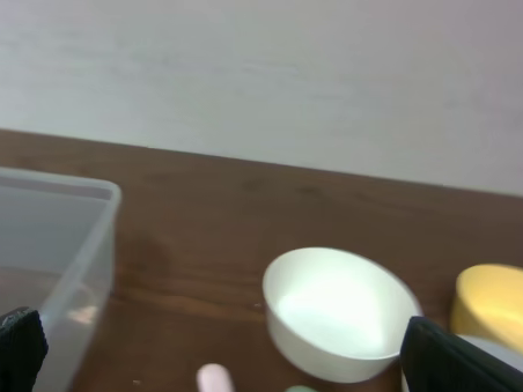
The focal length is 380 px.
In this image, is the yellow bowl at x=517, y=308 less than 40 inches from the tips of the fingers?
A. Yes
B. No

A. Yes

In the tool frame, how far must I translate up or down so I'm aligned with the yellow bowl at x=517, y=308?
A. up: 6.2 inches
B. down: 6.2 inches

B. down: 6.2 inches

